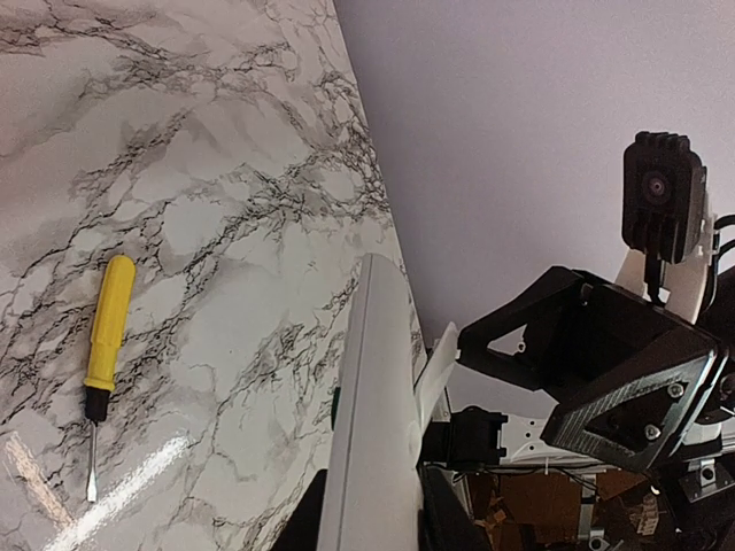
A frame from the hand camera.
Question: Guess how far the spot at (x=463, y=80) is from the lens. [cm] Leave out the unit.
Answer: 54.2

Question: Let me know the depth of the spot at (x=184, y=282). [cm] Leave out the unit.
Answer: 25.8

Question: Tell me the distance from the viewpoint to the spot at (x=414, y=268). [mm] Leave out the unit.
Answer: 674

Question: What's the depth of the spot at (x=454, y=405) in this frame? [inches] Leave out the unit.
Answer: 30.6

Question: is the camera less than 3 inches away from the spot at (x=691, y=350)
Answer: No

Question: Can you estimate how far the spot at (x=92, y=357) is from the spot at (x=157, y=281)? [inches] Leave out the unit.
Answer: 3.0

